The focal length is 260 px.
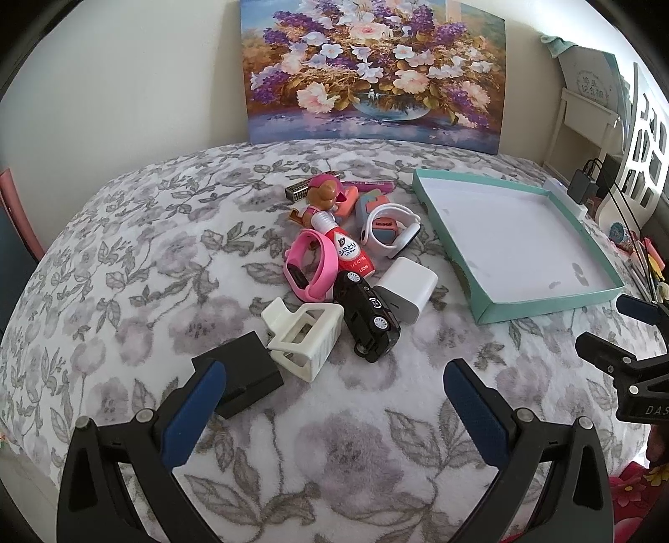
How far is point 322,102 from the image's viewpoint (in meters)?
0.440

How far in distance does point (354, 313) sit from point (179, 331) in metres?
0.156

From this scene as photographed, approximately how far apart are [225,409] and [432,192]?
357 millimetres

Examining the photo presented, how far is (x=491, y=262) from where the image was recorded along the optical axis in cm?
24.5

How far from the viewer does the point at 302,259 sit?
0.252 meters

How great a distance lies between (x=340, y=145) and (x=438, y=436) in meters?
0.501

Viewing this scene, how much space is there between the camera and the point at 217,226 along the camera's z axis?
0.967ft

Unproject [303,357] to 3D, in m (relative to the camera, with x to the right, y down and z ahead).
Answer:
(-0.018, 0.043, 0.150)

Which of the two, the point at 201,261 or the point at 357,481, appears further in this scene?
the point at 201,261

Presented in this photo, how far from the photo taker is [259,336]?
198mm

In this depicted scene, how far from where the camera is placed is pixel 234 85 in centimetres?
43.5

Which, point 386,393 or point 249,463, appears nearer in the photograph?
point 249,463

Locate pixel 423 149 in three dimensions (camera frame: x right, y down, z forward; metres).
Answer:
(0.192, -0.293, 0.464)

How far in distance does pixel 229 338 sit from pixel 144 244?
22.0 centimetres

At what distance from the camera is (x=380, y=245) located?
229 millimetres

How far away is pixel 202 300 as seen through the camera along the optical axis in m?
0.221
